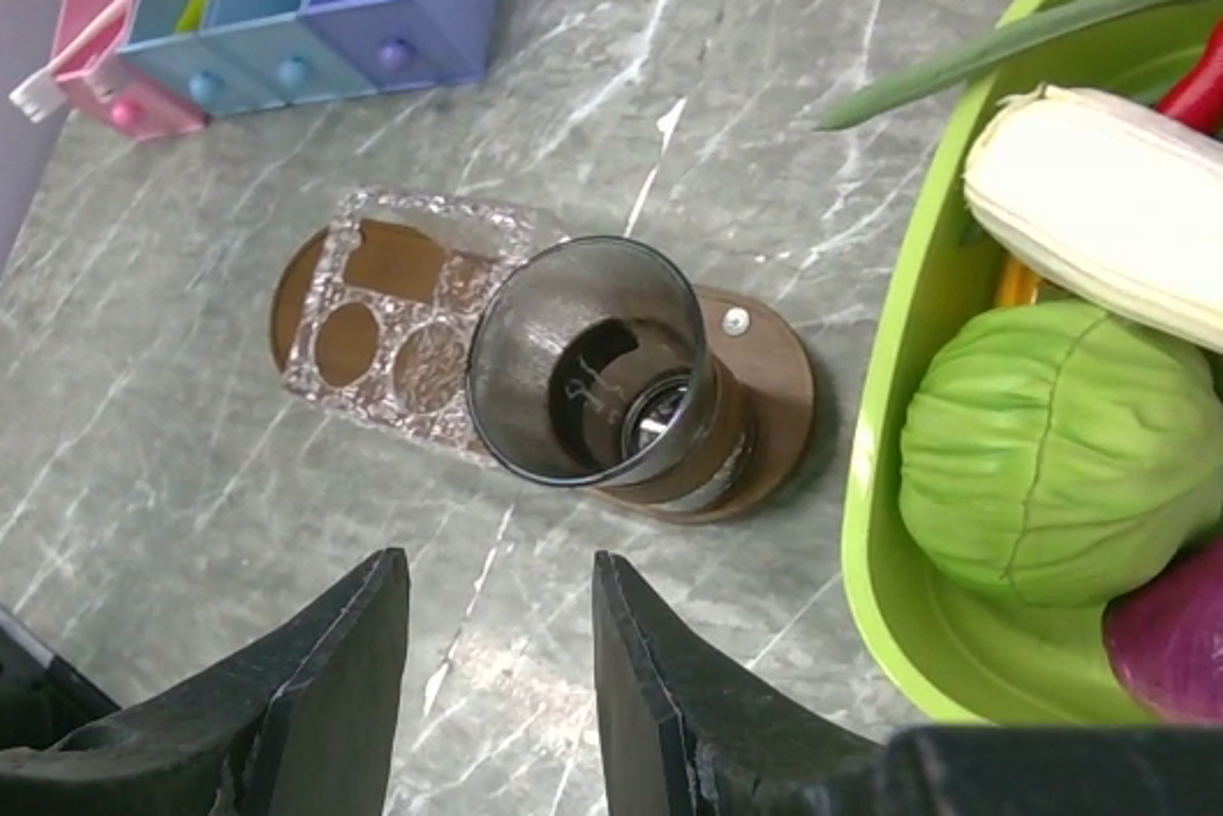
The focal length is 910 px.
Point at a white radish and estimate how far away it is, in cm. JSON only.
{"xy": [1124, 211], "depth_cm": 25.7}
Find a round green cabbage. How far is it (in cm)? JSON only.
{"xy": [1066, 442], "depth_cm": 24.9}
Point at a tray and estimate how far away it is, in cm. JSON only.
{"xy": [771, 380], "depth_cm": 36.9}
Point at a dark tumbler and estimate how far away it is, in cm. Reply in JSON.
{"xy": [593, 361], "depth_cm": 34.0}
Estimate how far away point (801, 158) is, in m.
0.41
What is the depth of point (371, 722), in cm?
11.6
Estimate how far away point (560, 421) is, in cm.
33.4
